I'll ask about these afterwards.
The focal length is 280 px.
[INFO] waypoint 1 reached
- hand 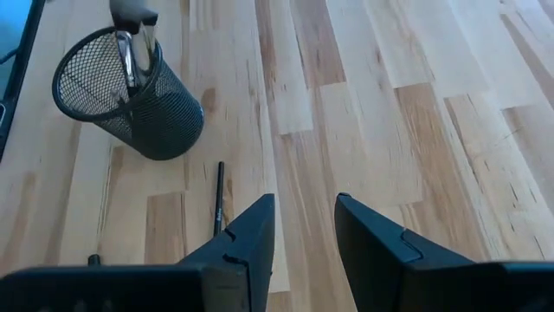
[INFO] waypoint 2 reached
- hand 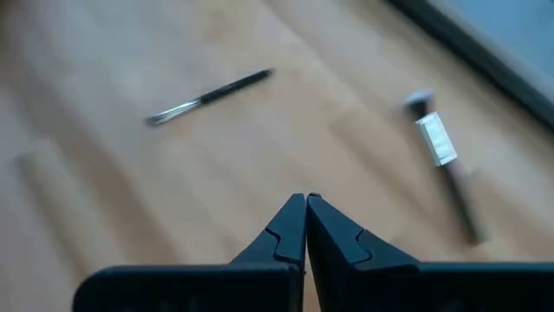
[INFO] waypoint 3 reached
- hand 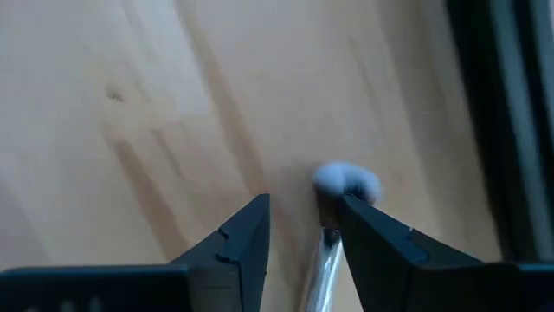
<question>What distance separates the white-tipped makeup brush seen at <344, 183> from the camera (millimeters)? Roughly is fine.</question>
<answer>110</answer>
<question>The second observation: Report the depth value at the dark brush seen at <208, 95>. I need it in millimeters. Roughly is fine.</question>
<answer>281</answer>
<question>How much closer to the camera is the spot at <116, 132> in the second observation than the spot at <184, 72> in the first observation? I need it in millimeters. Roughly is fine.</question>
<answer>53</answer>
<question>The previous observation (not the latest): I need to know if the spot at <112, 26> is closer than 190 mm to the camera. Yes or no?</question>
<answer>no</answer>
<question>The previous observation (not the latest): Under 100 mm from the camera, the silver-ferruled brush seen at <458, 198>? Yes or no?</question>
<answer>no</answer>
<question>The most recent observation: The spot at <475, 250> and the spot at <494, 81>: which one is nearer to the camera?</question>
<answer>spot at <494, 81></answer>
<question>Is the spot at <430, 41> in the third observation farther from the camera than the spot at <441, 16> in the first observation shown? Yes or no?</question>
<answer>no</answer>
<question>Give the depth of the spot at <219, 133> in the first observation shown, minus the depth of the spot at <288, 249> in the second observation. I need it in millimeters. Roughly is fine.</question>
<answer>232</answer>
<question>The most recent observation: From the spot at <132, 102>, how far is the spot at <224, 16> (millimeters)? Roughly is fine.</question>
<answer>46</answer>
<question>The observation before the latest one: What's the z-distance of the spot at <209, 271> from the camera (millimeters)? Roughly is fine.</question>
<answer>35</answer>
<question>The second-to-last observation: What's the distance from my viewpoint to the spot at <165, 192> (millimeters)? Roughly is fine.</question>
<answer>260</answer>
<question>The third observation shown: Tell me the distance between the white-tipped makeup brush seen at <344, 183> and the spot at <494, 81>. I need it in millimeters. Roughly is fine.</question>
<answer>64</answer>
